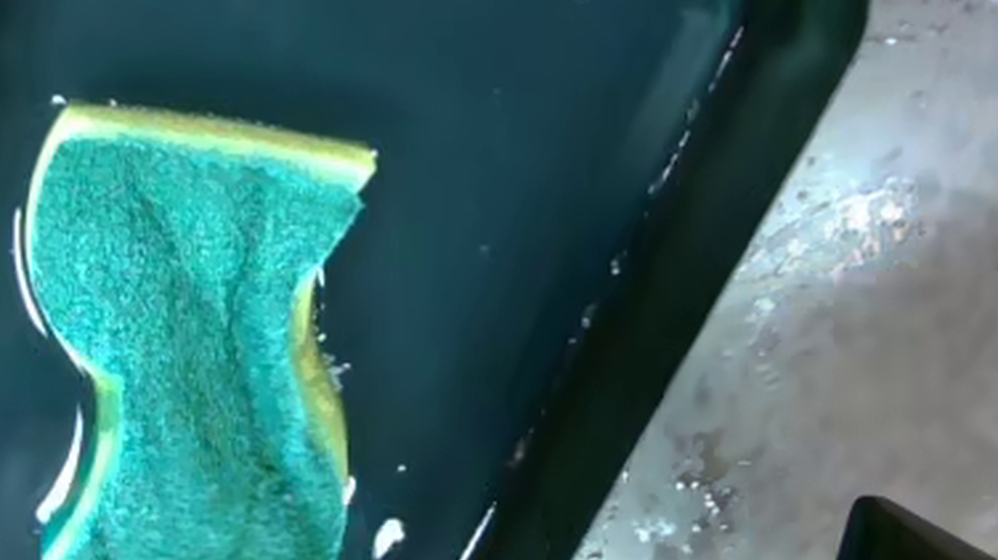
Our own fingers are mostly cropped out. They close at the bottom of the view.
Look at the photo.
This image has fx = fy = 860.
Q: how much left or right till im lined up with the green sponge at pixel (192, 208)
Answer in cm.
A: 4.3 cm left.
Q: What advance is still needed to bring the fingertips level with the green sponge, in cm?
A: 8.9 cm.
